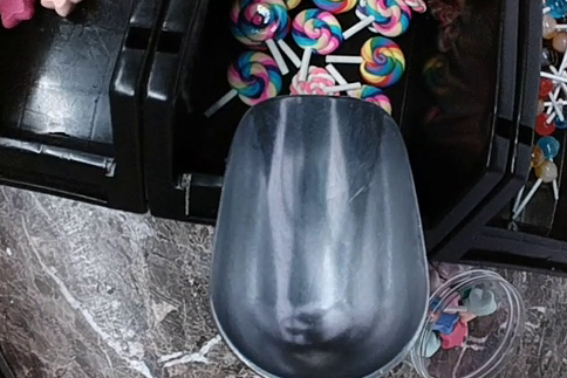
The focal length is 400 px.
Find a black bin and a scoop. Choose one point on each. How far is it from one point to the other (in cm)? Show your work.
Black bin: pixel (47, 114), depth ≈ 16.4 cm
Scoop: pixel (320, 287), depth ≈ 10.3 cm
Offset in the image plane ≈ 14.9 cm
Depth offset = 16.4 − 10.3 = 6.1 cm
Distance = √(offset in the image plane² + depth offset²) = √(14.9² + 6.1²) = 16.1 cm
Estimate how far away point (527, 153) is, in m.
0.131
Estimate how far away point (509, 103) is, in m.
0.129
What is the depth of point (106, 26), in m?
0.165
